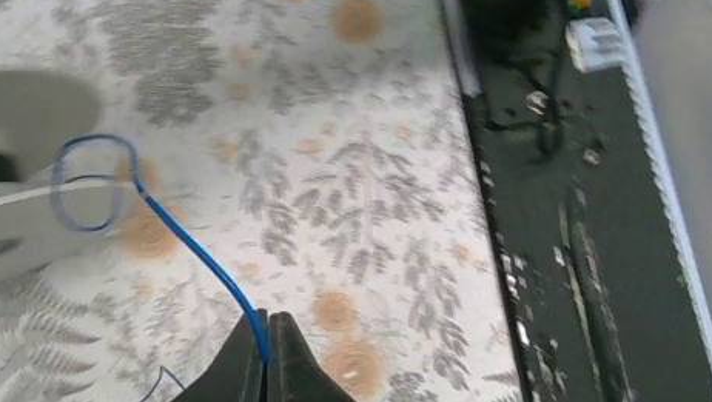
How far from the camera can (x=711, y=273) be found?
1.583 feet

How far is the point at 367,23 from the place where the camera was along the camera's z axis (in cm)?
51.6

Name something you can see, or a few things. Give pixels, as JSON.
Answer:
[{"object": "blue cable", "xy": [201, 254]}]

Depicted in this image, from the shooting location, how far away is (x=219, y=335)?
445mm

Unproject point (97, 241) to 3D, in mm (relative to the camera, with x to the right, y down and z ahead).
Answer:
(-184, 28, 454)

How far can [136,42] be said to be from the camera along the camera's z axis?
0.496 metres

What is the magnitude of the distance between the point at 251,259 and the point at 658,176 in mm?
294

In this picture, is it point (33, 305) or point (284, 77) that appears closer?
point (33, 305)

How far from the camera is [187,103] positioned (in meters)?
0.487

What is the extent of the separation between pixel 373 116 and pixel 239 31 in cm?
12.2

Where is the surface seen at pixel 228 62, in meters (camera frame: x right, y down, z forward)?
(-0.097, -0.104, 0.498)

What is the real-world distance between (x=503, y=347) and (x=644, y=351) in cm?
9.4

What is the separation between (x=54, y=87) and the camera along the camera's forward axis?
32.9cm

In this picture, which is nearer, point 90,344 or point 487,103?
point 90,344

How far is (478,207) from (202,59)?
23.1 centimetres

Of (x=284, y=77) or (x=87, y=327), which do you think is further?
(x=284, y=77)

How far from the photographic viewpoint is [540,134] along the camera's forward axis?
0.499 m

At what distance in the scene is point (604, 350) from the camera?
1.521 ft
